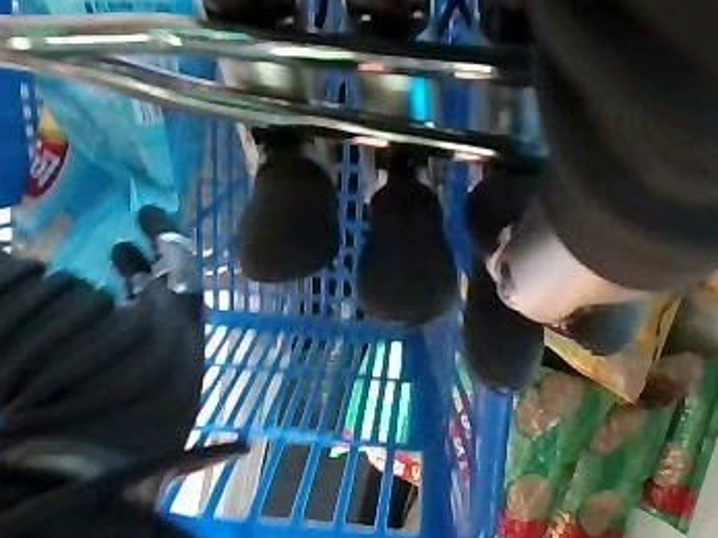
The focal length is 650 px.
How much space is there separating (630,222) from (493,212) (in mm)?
61

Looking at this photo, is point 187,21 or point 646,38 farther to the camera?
point 187,21

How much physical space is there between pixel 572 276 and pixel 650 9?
0.04 metres

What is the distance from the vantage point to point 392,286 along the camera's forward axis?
12.4cm

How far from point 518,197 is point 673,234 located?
6.0cm

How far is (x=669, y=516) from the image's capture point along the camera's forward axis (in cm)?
53.9

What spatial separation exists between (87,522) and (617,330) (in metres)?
0.15

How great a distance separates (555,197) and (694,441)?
53.9cm

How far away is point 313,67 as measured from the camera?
10.7cm

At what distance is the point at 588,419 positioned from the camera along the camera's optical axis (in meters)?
0.52

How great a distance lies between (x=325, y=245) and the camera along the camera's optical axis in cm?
12.7

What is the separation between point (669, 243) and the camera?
69mm

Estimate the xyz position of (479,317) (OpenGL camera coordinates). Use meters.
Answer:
(0.025, -0.010, -0.131)

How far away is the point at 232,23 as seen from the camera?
10.6cm

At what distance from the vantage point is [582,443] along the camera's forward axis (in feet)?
1.73

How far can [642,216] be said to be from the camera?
0.222ft

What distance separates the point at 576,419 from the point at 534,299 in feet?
1.52

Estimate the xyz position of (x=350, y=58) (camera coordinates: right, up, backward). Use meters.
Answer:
(-0.001, 0.032, -0.105)

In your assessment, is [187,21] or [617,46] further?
[187,21]

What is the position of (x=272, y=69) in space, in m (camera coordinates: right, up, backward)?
(-0.014, 0.032, -0.109)

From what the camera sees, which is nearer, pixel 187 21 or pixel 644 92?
pixel 644 92
